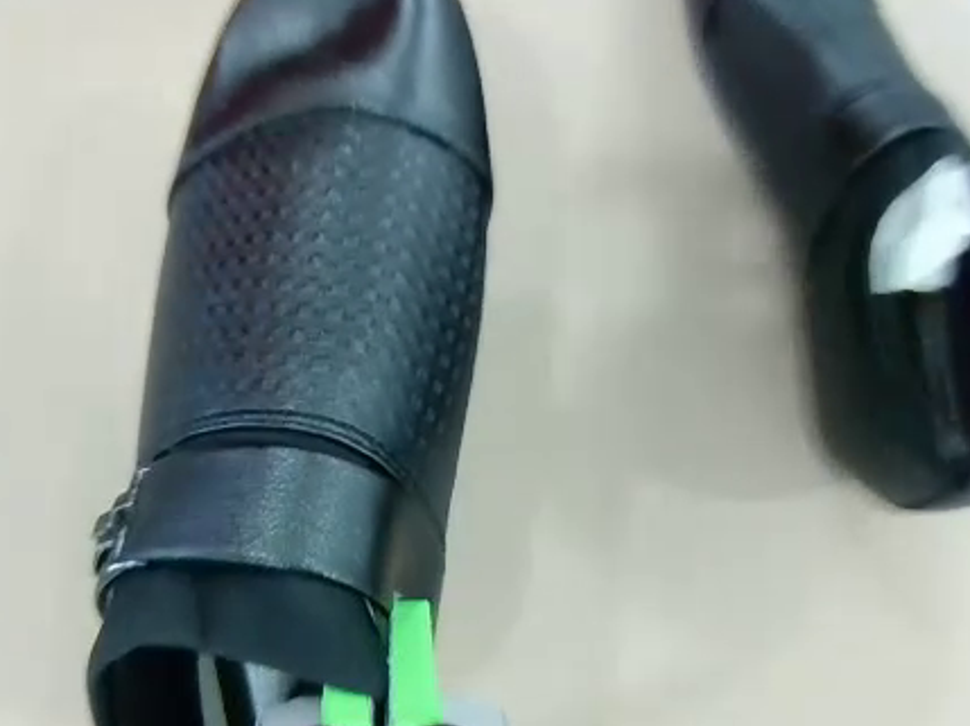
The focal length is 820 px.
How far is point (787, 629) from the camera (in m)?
0.317
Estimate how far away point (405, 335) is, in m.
0.155
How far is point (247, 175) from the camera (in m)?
0.160
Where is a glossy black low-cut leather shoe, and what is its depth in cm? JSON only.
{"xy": [317, 315], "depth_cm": 15.0}
